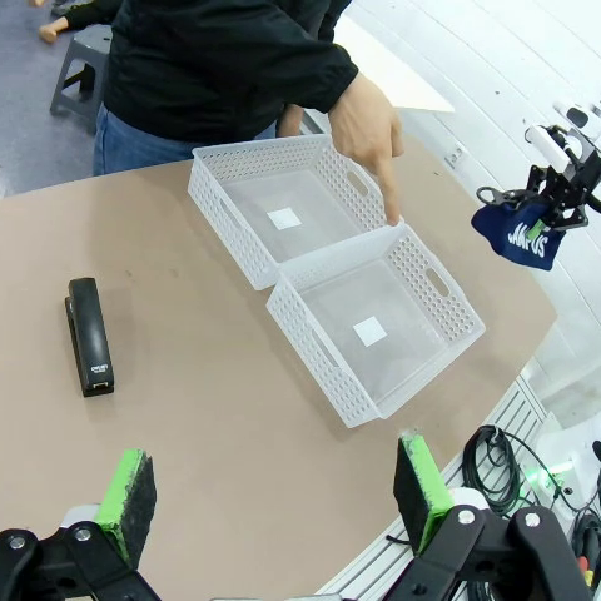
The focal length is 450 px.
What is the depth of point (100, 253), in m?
0.526
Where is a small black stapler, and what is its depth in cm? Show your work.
Location: (84, 312)
Edge pixels: (77, 279), (100, 393)
Size in the image = √((100 - 77)² + (393 - 279)²) = 116 px
Physical size ≈ 11.8 cm
Distance = focal length · physical size / size in the image = 450 · 11.8 / 116 = 45.8 cm
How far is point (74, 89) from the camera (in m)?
1.896
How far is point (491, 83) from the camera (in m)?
1.717
